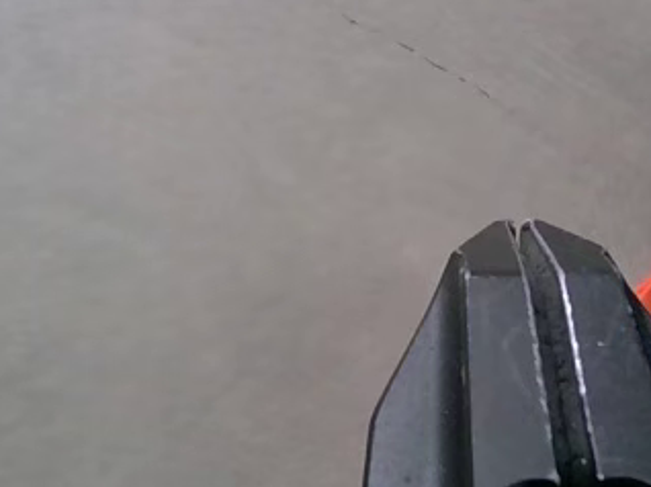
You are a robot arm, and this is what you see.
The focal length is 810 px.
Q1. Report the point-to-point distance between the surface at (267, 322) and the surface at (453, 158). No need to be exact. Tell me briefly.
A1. approx 5 centimetres

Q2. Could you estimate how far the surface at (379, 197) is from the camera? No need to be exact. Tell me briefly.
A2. Around 13 centimetres.

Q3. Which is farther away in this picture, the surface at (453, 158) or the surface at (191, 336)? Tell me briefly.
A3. The surface at (453, 158) is further away.

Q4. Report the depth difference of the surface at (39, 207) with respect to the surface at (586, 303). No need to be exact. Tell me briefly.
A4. About 4 centimetres.

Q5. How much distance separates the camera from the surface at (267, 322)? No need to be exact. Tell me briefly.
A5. Somewhere near 11 centimetres.

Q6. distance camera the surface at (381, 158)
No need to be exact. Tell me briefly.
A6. I'd say 14 centimetres.

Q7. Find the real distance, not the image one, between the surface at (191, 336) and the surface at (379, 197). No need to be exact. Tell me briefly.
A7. ~4 centimetres

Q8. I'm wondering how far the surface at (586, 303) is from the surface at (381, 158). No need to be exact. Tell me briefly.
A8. Somewhere around 7 centimetres.

